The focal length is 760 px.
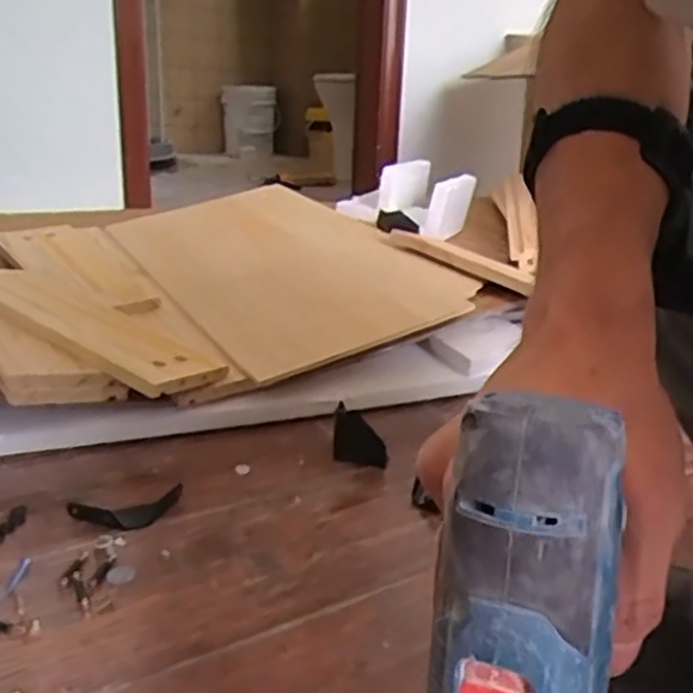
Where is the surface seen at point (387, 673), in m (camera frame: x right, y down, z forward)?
(0.026, 0.209, 0.486)

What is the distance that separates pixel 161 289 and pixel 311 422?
0.922 ft

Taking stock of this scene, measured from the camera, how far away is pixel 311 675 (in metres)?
0.483

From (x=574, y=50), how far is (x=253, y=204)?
0.923 metres

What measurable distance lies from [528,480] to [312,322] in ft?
2.345

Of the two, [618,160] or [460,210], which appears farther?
[460,210]

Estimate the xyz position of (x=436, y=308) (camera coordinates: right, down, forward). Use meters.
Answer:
(0.108, -0.045, 0.910)

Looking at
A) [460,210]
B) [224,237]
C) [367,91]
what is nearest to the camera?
[224,237]

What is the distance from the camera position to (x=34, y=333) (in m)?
0.757

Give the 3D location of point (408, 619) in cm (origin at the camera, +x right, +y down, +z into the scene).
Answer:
(4.3, 19.0, 53.0)

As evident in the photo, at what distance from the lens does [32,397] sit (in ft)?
2.300

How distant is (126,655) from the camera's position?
49.5cm

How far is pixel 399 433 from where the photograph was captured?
0.822 m

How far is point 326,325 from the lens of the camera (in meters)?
0.893

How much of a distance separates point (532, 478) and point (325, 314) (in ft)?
2.427

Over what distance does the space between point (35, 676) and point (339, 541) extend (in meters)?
0.245

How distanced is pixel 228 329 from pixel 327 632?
0.431m

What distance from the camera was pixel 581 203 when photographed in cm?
29.9

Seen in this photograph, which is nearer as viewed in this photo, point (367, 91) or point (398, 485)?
point (398, 485)

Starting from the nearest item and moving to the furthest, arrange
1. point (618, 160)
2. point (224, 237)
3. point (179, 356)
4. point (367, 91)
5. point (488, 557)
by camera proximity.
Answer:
1. point (488, 557)
2. point (618, 160)
3. point (179, 356)
4. point (224, 237)
5. point (367, 91)

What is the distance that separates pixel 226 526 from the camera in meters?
0.641

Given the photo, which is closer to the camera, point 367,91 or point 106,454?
point 106,454

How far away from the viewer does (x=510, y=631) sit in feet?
0.621
